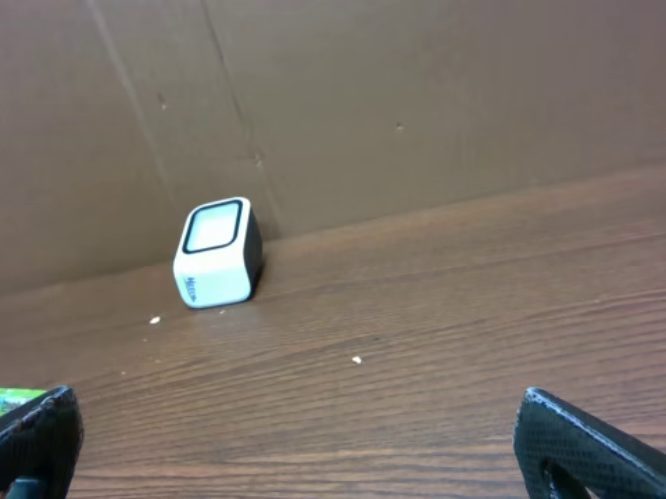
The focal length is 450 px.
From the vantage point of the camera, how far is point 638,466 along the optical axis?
0.217 feet

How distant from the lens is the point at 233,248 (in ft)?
1.673

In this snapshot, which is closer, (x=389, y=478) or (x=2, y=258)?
(x=389, y=478)

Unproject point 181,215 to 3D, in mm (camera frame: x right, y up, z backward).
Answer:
(-231, 52, -666)

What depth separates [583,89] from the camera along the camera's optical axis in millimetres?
548

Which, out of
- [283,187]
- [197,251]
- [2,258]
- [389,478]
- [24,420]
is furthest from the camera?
[2,258]

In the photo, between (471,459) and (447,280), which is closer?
(471,459)

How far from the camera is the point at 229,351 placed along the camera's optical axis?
441mm

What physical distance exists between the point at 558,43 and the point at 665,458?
1.857ft

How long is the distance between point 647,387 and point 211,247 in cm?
41.7

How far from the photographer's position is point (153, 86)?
1.890 ft

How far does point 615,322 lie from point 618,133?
1.036 feet

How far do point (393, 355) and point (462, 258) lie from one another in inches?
6.39

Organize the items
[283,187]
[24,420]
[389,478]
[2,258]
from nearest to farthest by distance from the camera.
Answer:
[24,420] < [389,478] < [283,187] < [2,258]

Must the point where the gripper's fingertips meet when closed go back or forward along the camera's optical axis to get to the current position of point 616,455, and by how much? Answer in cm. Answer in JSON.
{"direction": "back", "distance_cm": 2.5}

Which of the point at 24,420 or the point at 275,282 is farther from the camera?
the point at 275,282

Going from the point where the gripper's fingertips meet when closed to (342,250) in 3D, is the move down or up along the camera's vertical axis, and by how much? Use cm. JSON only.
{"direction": "up", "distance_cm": 3.4}

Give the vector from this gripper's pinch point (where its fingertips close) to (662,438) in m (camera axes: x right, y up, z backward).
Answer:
(0.193, -0.072, -0.174)

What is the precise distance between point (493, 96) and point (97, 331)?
569 mm

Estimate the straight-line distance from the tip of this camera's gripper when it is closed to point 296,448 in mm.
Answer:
248

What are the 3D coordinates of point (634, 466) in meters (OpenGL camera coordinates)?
(0.042, -0.031, -0.067)

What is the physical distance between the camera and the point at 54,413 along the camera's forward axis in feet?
0.268

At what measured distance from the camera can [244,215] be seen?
54.7 centimetres

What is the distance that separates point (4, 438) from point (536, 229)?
1.709 feet

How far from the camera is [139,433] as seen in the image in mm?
366

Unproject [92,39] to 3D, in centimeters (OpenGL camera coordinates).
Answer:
(-31.0, 27.1, -55.1)

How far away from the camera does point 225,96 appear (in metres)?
0.577
